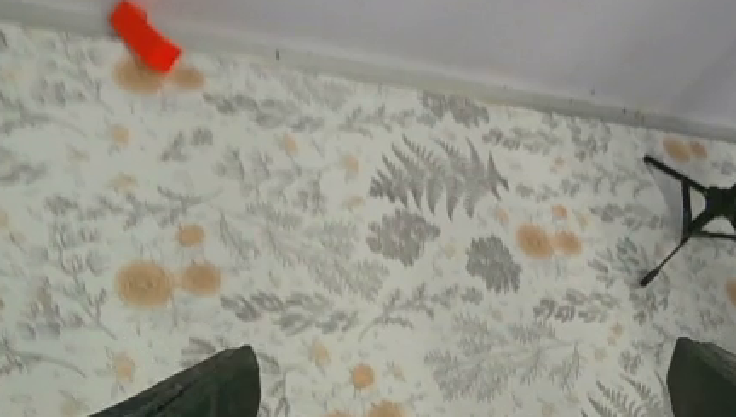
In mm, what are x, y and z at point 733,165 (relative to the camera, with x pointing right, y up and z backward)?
(471, 57, -894)

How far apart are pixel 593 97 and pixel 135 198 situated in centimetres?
53.7

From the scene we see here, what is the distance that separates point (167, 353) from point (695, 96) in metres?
0.705

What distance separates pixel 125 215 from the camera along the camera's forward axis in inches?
23.20

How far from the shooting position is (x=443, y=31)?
0.755m

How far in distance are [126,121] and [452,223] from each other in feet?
0.955

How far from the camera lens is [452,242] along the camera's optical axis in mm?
675

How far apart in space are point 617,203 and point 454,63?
23.4 centimetres

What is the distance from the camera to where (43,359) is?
1.671 feet

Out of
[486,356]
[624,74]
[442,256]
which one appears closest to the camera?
[486,356]

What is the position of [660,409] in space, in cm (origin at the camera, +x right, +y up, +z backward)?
(27.2, -18.7, -64.0)

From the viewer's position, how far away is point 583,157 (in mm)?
807

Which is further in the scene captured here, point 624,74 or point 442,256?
point 624,74

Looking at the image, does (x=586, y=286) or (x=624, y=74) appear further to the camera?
(x=624, y=74)

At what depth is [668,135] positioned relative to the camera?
883 mm

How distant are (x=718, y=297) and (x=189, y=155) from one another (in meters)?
0.555

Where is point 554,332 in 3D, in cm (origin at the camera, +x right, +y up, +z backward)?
(17.2, -11.4, -65.4)

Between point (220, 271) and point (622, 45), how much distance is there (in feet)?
1.659

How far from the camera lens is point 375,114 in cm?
73.6

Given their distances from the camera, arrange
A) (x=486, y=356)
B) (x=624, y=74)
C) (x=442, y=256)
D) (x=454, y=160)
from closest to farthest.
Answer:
(x=486, y=356), (x=442, y=256), (x=454, y=160), (x=624, y=74)

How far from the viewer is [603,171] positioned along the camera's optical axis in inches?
31.65

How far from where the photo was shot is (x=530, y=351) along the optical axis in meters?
0.632

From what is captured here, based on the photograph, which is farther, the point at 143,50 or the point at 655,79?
the point at 655,79
